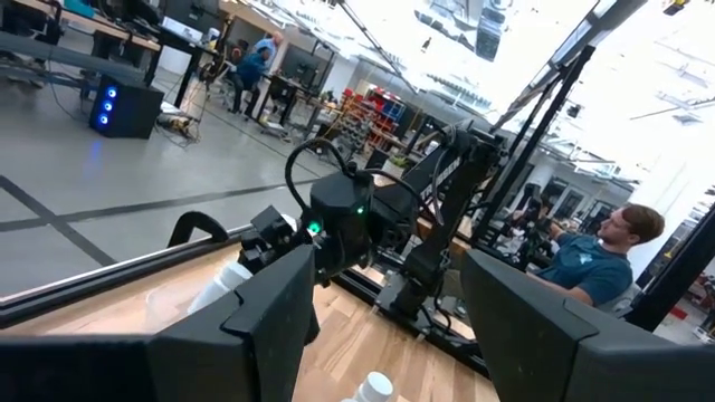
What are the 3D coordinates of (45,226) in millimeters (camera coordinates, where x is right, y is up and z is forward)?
(-1654, -116, 1881)

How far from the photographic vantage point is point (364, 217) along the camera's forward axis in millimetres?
431

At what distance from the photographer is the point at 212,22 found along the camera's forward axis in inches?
161.94

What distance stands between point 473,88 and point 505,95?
448mm

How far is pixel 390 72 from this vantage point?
531.8 centimetres

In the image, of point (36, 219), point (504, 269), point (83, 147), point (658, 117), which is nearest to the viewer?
point (504, 269)

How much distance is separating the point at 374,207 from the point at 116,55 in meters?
4.152

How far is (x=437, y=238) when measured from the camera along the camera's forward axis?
0.704 metres

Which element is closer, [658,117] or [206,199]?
[206,199]

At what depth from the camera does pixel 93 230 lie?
80.02 inches

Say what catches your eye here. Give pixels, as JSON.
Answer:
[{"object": "person sits", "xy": [591, 262]}]

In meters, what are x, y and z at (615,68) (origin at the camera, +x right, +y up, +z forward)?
(2.935, 1.558, 4.114)

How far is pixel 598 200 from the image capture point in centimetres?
464.0

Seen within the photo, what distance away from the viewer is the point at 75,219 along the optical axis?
205.0 cm

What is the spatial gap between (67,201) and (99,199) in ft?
0.627

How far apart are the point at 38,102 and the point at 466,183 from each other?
4178mm

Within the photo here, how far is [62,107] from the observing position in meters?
3.411

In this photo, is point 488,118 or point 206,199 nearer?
point 206,199
